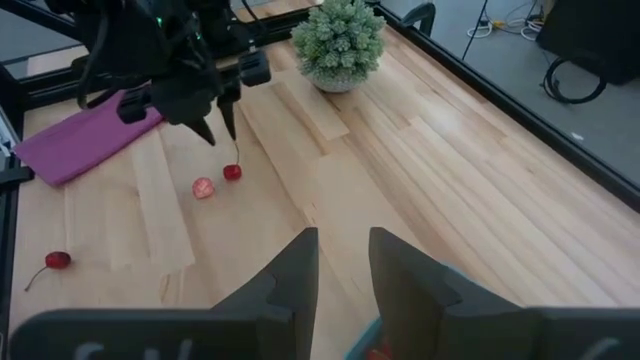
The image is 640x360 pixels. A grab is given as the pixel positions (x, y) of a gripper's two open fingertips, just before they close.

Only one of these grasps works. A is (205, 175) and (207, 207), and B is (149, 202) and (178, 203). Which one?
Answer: A

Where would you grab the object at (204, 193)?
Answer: [[189, 191], [218, 190]]

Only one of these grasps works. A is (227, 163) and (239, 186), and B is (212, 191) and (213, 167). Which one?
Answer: A

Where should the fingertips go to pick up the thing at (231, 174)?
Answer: [[218, 180], [248, 170]]

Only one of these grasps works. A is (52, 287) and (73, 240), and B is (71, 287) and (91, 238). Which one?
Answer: A

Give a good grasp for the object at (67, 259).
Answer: [[45, 278], [77, 248]]

